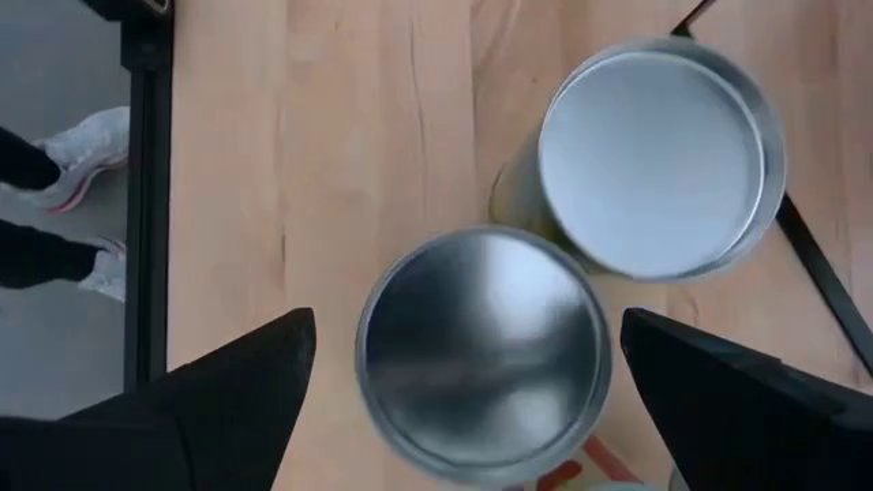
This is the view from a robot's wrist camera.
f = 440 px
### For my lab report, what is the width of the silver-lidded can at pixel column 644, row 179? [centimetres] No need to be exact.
The silver-lidded can at pixel column 644, row 179: about 7 cm.

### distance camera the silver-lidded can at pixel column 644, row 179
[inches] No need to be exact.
Close to 5 in.

